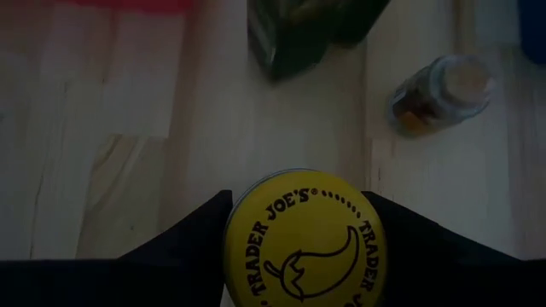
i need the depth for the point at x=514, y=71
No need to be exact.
The camera is 22 cm from the point at x=514, y=71.
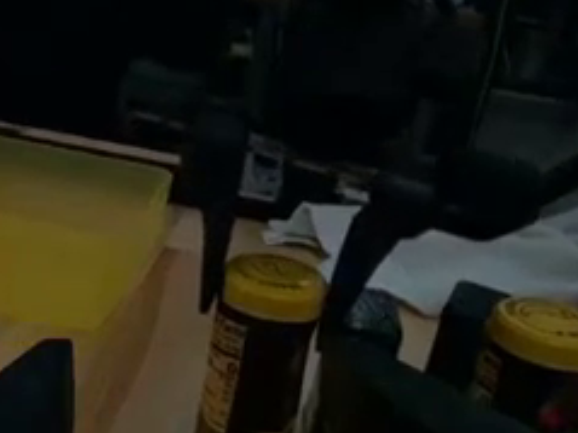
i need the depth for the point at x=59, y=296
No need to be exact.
The camera is 51 cm from the point at x=59, y=296.
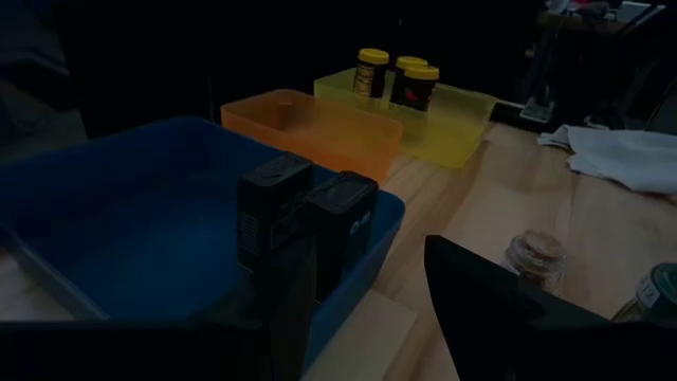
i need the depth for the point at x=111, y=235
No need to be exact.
The camera is 29 cm from the point at x=111, y=235.
